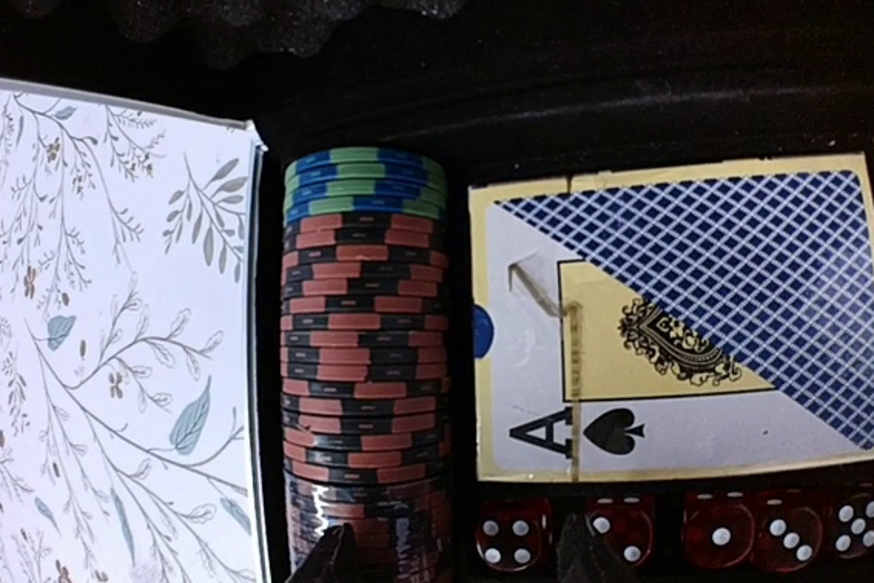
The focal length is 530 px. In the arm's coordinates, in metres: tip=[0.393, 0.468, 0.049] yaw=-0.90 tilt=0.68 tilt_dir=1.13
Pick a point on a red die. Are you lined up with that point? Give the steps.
Red die: pixel (514, 532)
Where the gripper would land, going straight down: (485, 523)
Error right in the picture ~ 0.006 m
Error up in the picture ~ -0.002 m
Picture right, in the arm's axes = (cos(yaw), sin(yaw)) = (cos(-0.90), sin(-0.90)) = (0.622, -0.783)
Picture up, in the arm's axes = (-sin(yaw), cos(yaw)) = (0.783, 0.622)
Move = error right * picture right + error up * picture up = 0.006 * (0.622, -0.783) + (-0.002) * (0.783, 0.622) = (0.002, -0.006) m
Target = tip + move = (0.393, 0.468) + (0.002, -0.006) = (0.395, 0.462) m
Length of the move = sqrt(0.002**2 + (-0.006)**2) = 0.006 m
Lined up (within 0.02 m)? 0.006 < 0.02, so yes
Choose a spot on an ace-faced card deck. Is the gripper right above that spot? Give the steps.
Ace-faced card deck: pixel (682, 321)
Where the gripper would land, going straight down: (485, 523)
Error right in the picture ~ 0.043 m
Error up in the picture ~ 0.043 m
Picture right, in the arm's axes = (cos(yaw), sin(yaw)) = (cos(-0.90), sin(-0.90)) = (0.622, -0.783)
Picture up, in the arm's axes = (-sin(yaw), cos(yaw)) = (0.783, 0.622)
Move = error right * picture right + error up * picture up = 0.043 * (0.622, -0.783) + 0.043 * (0.783, 0.622) = (0.060, -0.007) m
Target = tip + move = (0.393, 0.468) + (0.060, -0.007) = (0.453, 0.461) m
Length of the move = sqrt(0.060**2 + (-0.007)**2) = 0.060 m
Lined up (within 0.02 m)? 0.060 >= 0.02, so no
